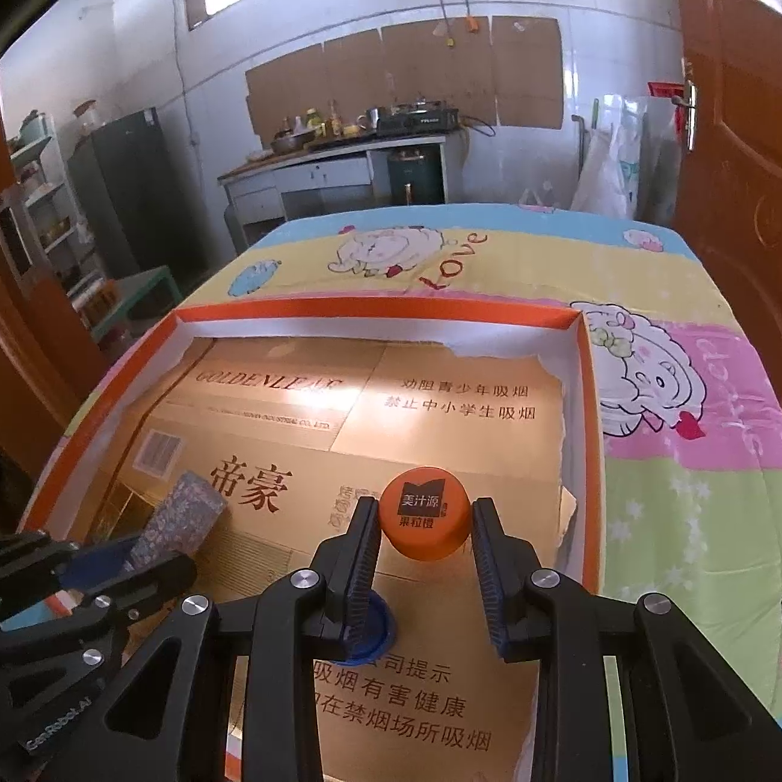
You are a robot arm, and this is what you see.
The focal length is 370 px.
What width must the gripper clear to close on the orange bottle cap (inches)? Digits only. 1.2
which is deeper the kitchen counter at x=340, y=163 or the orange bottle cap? kitchen counter
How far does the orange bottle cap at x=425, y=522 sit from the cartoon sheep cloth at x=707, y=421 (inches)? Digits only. 6.5
